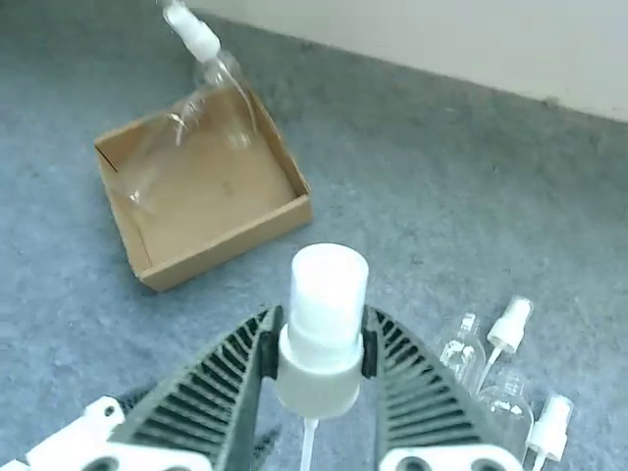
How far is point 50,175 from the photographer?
452 mm

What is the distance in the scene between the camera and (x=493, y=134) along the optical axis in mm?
438

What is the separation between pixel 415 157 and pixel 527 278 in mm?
151

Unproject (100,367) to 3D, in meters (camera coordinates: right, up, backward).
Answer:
(-0.184, -0.108, -0.365)

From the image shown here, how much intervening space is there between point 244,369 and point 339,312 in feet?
0.085

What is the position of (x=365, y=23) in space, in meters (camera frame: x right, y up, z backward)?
(0.042, 0.218, -0.454)

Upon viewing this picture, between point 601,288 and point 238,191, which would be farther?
point 238,191

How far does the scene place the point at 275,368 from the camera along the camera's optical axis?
4.71 inches

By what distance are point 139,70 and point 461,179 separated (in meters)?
0.377

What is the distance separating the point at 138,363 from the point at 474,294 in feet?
0.931

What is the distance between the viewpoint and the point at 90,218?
0.427 m

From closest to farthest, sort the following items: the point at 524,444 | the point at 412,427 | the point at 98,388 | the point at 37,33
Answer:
the point at 412,427 < the point at 524,444 < the point at 98,388 < the point at 37,33

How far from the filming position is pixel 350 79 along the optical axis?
1.573 feet

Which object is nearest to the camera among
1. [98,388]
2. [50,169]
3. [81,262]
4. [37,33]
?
[98,388]

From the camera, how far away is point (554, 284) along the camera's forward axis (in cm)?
37.2

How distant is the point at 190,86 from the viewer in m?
0.490

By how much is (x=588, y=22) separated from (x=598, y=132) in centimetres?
11.2

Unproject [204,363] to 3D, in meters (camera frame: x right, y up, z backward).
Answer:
(-0.027, -0.029, -0.099)

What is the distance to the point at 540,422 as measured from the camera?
31.9 cm

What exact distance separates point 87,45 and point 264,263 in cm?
36.7

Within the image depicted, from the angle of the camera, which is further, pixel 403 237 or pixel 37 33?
pixel 37 33

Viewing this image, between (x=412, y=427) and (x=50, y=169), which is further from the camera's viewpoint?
(x=50, y=169)

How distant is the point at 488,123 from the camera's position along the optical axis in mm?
444
